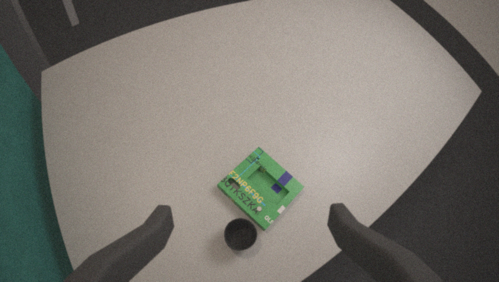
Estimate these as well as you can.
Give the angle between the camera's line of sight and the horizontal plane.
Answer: 60°
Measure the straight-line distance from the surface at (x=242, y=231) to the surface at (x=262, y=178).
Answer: 12 centimeters
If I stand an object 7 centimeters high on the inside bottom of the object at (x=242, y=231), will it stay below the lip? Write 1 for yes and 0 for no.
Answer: 0
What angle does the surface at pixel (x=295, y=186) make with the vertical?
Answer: 90°
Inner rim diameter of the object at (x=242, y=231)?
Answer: 6 centimeters
